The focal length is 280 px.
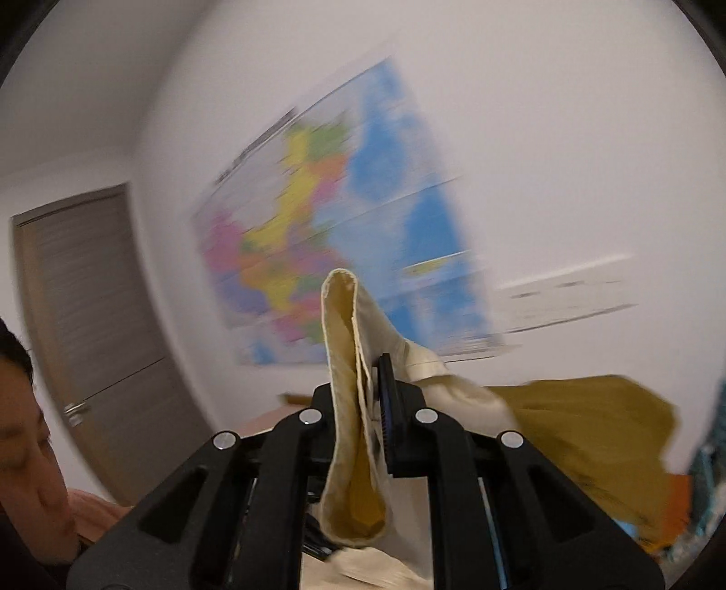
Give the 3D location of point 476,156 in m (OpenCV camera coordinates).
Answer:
(0.191, -0.234, 0.415)

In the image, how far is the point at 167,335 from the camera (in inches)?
53.53

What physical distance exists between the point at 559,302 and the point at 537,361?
0.439ft

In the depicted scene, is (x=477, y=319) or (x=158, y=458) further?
(x=158, y=458)

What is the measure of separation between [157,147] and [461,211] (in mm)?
1370

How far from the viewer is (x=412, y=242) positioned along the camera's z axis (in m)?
0.53

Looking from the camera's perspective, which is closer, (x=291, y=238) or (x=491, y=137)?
(x=491, y=137)

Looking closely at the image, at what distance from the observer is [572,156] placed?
0.33m

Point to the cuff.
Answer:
[347, 363]

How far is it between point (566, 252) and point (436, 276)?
25.7 cm

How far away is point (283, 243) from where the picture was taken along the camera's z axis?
0.70 meters

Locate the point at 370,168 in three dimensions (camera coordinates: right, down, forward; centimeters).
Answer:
(1.0, -24.9, 52.2)

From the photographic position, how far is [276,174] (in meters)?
0.64

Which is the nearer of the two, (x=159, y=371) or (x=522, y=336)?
(x=522, y=336)

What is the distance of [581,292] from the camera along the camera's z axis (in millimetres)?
392

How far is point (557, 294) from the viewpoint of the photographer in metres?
0.42

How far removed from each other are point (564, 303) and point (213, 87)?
45.86 inches

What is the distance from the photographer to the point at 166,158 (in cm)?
90.4
